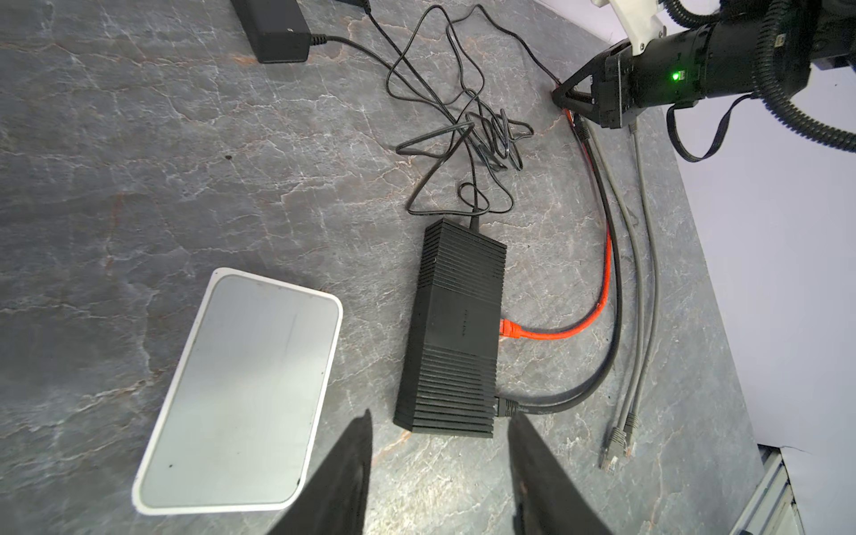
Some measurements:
If one arm comes in from the left edge of the photo and another from the right, which arm is farther from the white flat rounded box @ (x=241, y=384), right or left?
Options: right | left
right

If the white flat rounded box @ (x=241, y=384) were knocked straight sideways toward the farther of the photo's left and right edges, which edge would it head for, right or left?
Options: right | left
right

